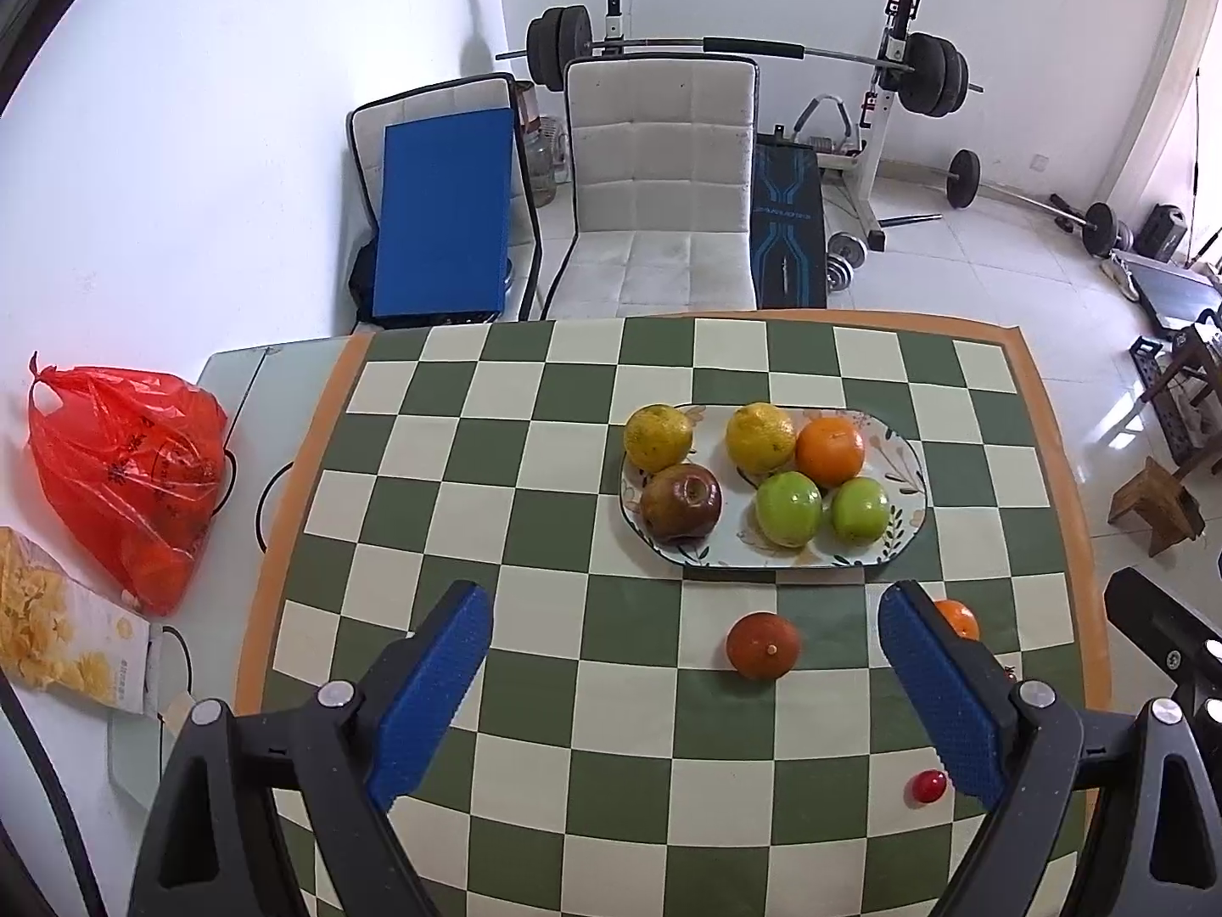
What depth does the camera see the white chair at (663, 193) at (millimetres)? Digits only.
1074
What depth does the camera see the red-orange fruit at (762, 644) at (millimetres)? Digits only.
351
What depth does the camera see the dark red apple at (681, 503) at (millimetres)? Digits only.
398
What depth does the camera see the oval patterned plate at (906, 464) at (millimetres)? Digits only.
463
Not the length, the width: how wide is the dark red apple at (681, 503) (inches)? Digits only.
2.7
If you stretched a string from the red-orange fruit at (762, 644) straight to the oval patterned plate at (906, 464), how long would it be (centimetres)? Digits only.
22.7
